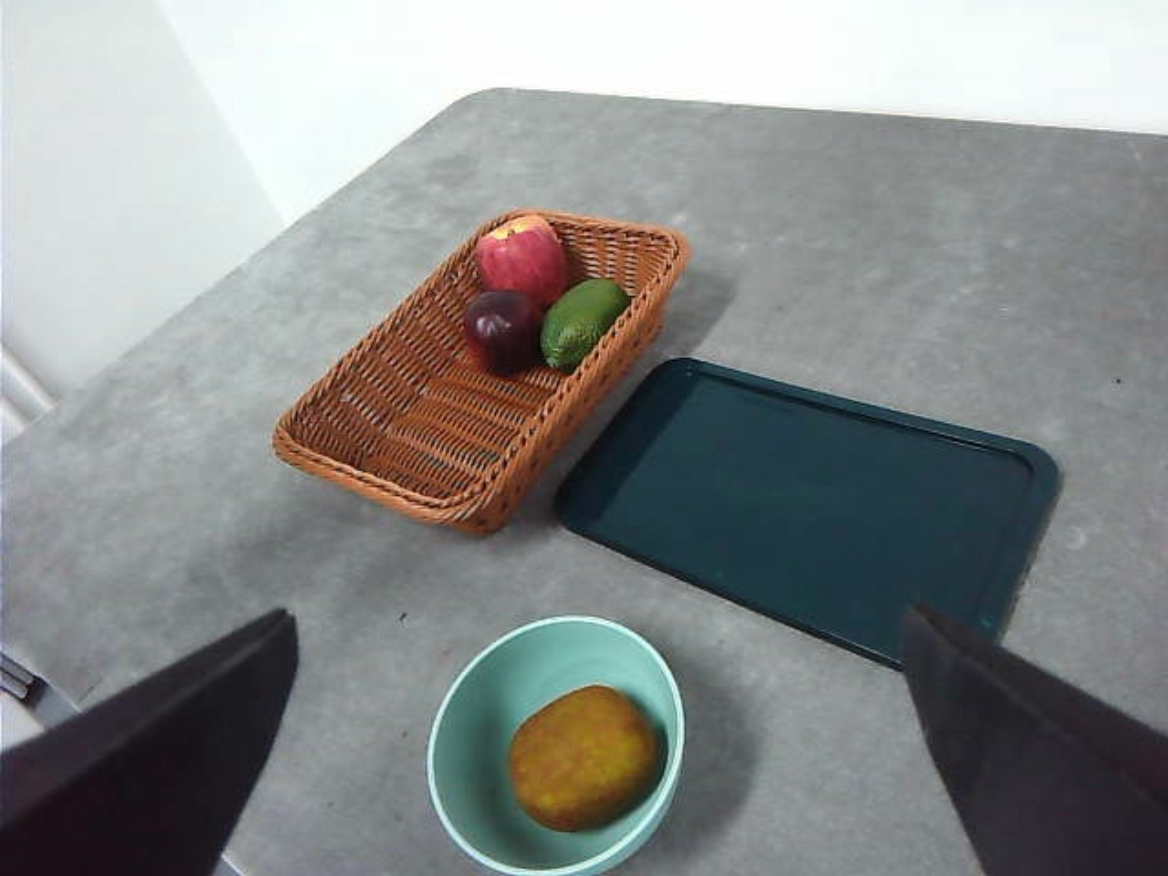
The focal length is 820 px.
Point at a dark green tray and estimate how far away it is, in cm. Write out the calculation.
Position in the image: (807, 499)
Edges: (613, 416), (1024, 581)
Span in the image = √((1024 - 613)² + (581 - 416)²) = 443 px
True span ≈ 27.3 cm
Distance = focal length · true span / span in the image = 820 · 27.3 / 443 = 50.5 cm
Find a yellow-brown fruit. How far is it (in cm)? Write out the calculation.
Position in the image: (581, 756)
Edges: (514, 794), (651, 726)
Span in the image = √((651 - 514)² + (794 - 726)²) = 153 px
True span ≈ 7.0 cm
Distance = focal length · true span / span in the image = 820 · 7.0 / 153 = 37.5 cm
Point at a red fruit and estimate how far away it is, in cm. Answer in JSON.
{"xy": [521, 256], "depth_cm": 62.2}
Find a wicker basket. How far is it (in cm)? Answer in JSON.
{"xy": [393, 429], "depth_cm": 61.5}
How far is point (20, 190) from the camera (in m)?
1.225
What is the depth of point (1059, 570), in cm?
43.2
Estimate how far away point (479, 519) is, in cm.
50.4
